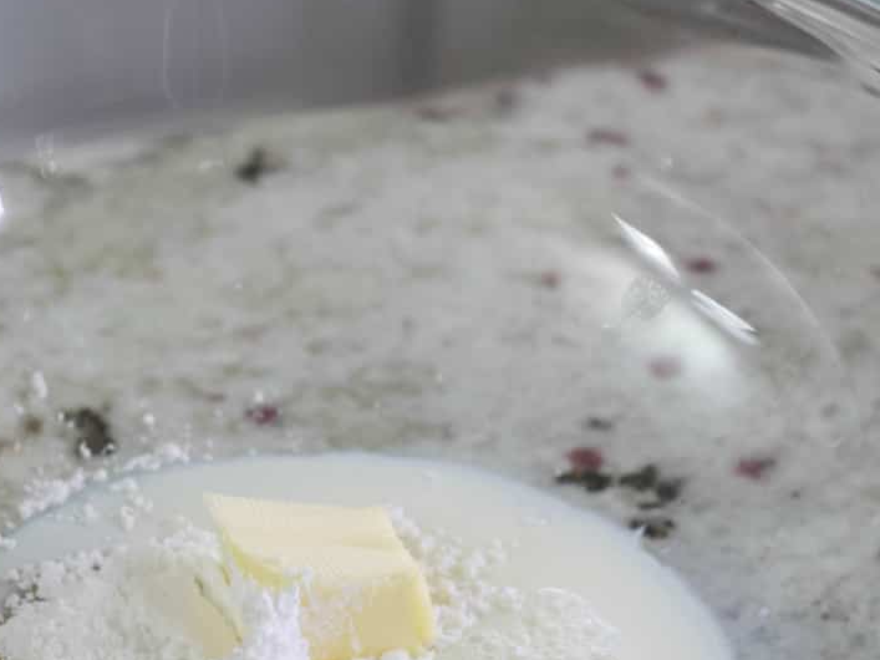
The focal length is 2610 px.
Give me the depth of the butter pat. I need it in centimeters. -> 42.7 centimeters.
